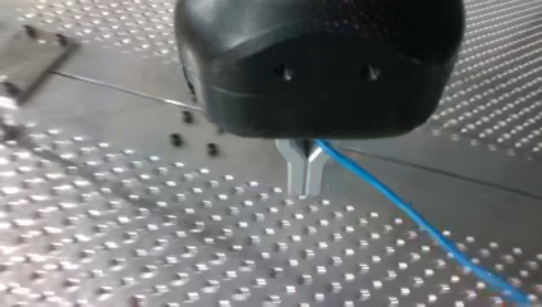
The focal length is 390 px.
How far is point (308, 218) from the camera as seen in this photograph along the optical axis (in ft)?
0.975

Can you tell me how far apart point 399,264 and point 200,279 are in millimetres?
143

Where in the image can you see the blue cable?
[409,214]

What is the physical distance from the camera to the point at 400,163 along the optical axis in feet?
1.175

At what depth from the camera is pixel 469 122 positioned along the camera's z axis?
41.9cm

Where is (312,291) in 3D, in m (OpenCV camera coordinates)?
(0.025, 0.086, 0.259)

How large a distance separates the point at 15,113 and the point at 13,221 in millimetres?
105

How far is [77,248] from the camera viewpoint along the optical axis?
0.815 feet

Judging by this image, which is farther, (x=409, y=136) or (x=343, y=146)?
(x=409, y=136)

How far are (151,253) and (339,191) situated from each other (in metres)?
0.154

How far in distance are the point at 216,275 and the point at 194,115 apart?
15.3cm

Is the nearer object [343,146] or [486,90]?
[343,146]

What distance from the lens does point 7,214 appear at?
25.5 centimetres

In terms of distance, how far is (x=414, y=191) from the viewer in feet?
1.107

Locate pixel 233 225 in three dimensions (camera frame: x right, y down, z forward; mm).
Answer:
(-30, 46, 280)

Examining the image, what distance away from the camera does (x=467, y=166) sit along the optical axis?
370 mm

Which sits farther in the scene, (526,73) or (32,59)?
(526,73)

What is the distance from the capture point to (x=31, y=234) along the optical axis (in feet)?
0.817
